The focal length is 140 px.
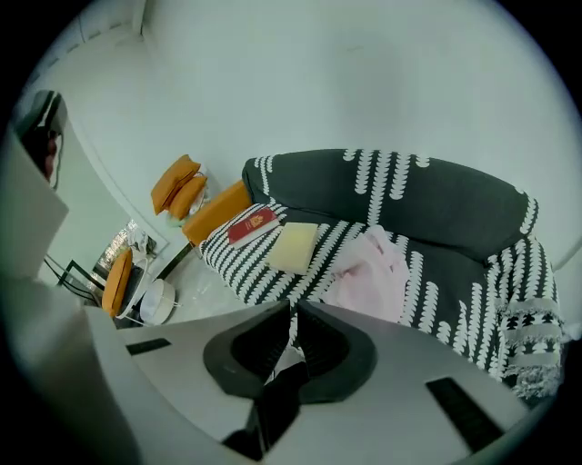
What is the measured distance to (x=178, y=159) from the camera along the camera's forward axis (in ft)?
3.15

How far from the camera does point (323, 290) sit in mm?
424

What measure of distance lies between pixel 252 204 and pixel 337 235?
0.75 metres

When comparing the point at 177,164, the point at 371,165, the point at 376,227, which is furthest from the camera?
the point at 177,164

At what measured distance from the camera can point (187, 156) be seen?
100.0 cm

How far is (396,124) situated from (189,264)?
205.3 cm

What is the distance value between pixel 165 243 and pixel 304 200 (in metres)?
1.73

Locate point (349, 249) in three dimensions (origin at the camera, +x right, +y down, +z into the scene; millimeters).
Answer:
(163, 47, 372)

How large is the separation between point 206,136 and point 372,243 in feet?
5.05

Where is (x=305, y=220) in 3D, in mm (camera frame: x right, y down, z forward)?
(66, -66, 716)

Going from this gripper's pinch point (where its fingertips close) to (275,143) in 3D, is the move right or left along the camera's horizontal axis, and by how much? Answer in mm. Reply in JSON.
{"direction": "left", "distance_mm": 85}

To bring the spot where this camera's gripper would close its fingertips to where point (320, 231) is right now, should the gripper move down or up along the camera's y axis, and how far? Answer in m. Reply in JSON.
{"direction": "up", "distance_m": 0.061}

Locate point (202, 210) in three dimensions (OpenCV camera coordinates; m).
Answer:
(-0.623, -0.156, 0.842)

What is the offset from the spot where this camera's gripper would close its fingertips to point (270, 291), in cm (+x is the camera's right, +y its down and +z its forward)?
(-7.4, 16.5, 37.1)

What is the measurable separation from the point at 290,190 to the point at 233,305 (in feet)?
3.05

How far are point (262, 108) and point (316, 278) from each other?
853mm

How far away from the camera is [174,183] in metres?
0.86

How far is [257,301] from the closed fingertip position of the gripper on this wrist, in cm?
43.6

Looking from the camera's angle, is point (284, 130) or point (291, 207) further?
point (291, 207)

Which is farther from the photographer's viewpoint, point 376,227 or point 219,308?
point 219,308

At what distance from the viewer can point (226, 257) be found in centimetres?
67.6

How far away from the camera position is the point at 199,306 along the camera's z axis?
3.197 ft

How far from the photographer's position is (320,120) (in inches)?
18.40

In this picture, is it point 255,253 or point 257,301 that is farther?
point 255,253

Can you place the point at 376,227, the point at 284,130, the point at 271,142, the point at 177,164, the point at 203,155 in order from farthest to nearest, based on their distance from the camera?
the point at 203,155, the point at 177,164, the point at 271,142, the point at 284,130, the point at 376,227

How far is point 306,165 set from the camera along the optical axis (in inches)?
24.23

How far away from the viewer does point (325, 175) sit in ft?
1.89
